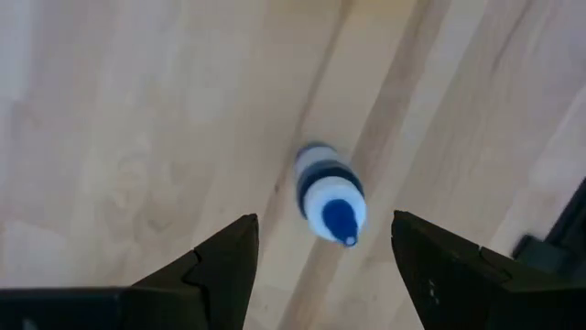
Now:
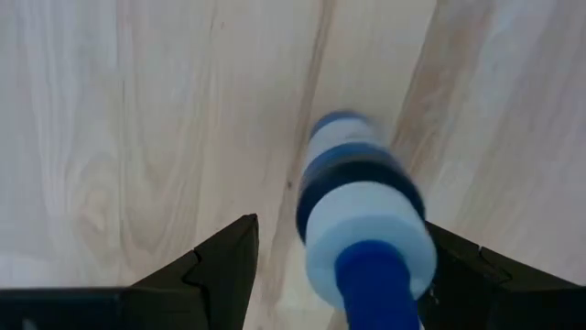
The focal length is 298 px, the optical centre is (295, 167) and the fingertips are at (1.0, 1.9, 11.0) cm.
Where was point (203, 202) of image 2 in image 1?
[210, 197]
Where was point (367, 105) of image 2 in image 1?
[336, 139]
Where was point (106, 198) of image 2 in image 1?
[133, 186]
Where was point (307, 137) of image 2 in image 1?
[293, 155]
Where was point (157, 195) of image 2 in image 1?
[173, 189]
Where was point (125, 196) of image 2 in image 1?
[149, 186]
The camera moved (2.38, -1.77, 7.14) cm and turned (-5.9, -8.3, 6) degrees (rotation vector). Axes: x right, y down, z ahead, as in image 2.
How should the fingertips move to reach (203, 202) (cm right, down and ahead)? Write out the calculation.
In image 1: (210, 197)
Lens distortion: small
Without the rotation = (210, 197) rotated by (5.9, 8.3, -6) degrees = (257, 172)
Disparity in x = 257 - 203 = 54 px
Pixels from centre = 257 - 295 = -38 px
Depth = (focal length * move right - pixels from centre * move ahead) / disparity = (298 * 2.38 - (-38) * 7.14) / 54 = (709.24 - (-271.32)) / 54 = 980.56 / 54 = 18.2 cm
Right of the camera = (x - centre x) * depth / focal length = (203 - 295) * 18.2 / 298 = -5.6 cm
Down from the camera = (y - centre y) * depth / focal length = (202 - 167) * 18.2 / 298 = 2.1 cm
From the fingertips = (right, down, depth) - fingertips = (-5.6, 2.1, 18.2) - (1.0, 1.9, 11.0) = (-6.6, 0.2, 7.2) cm
If I closed now, would that point be between the fingertips? no
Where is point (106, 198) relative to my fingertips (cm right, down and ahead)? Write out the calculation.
In image 1: (133, 186)
Lens distortion: small
Without the rotation = (133, 186) rotated by (5.9, 8.3, -6) degrees = (187, 169)
Disparity in x = 187 - 106 = 81 px
Pixels from centre = 187 - 295 = -108 px
Depth = (focal length * move right - pixels from centre * move ahead) / disparity = (298 * 2.38 - (-108) * 7.14) / 81 = (709.24 - (-771.12)) / 81 = 1480.36 / 81 = 18.3 cm
Right of the camera ~ -11.8 cm
Down from the camera ~ 1.9 cm
From the fingertips = (right, down, depth) - fingertips = (-11.8, 1.9, 18.3) - (1.0, 1.9, 11.0) = (-12.8, 0.0, 7.3) cm
If I closed now, would that point be between the fingertips? no
